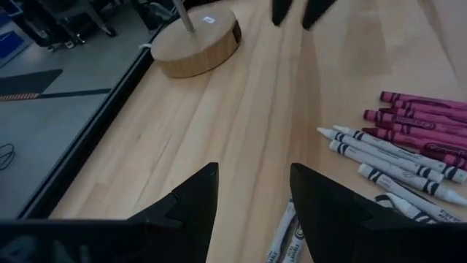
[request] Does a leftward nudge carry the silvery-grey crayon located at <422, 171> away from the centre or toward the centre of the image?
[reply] toward the centre
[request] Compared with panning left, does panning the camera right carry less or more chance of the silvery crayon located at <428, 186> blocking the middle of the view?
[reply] more
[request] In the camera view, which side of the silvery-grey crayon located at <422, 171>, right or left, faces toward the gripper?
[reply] left
